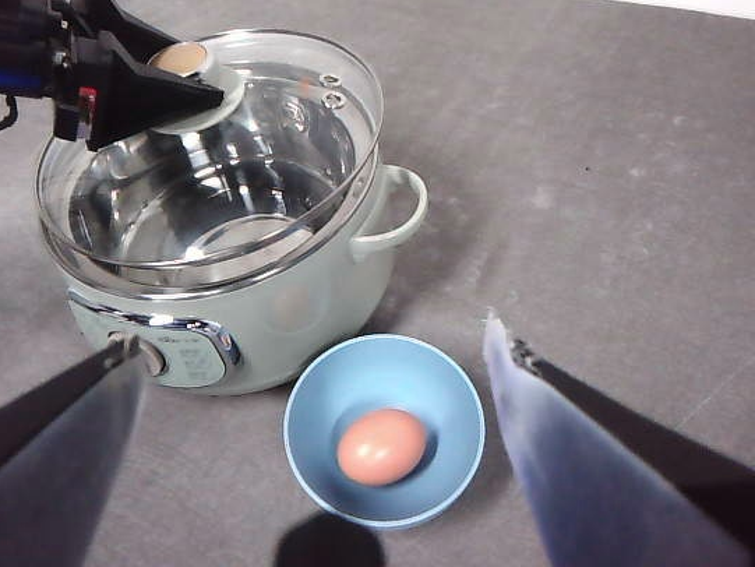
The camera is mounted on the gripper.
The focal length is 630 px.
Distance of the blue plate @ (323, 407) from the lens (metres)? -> About 0.418 metres from the camera.
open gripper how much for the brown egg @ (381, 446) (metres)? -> It's about 0.055 metres across.
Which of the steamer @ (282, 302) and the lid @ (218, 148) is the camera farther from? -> It would be the lid.
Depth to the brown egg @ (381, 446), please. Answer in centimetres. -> Roughly 38.4 centimetres.
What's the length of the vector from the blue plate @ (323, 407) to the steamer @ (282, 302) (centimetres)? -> Somewhere around 8.7 centimetres.
